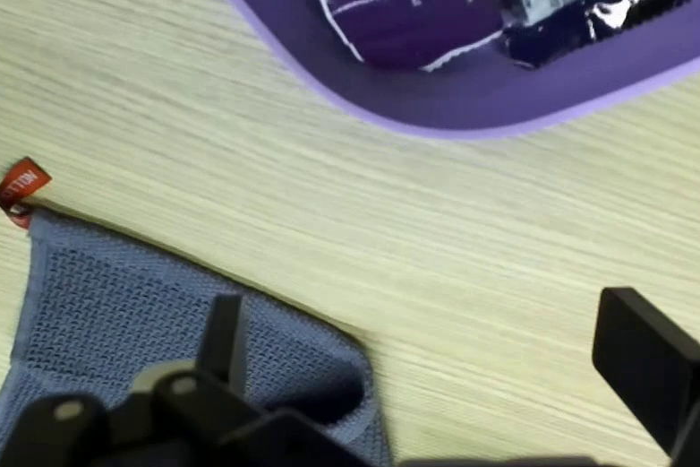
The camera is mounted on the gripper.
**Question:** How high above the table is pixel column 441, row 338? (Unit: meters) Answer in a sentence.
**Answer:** Its height is 0.000 m.

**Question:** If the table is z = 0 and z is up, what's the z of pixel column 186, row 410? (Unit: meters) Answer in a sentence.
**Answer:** Its height is 0.142 m.

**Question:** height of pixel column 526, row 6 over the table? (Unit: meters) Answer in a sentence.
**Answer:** It's 0.016 m up.

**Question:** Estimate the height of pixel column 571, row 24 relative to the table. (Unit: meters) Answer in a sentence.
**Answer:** Its height is 0.015 m.

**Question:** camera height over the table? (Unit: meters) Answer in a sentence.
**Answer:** The camera is at 0.196 m.

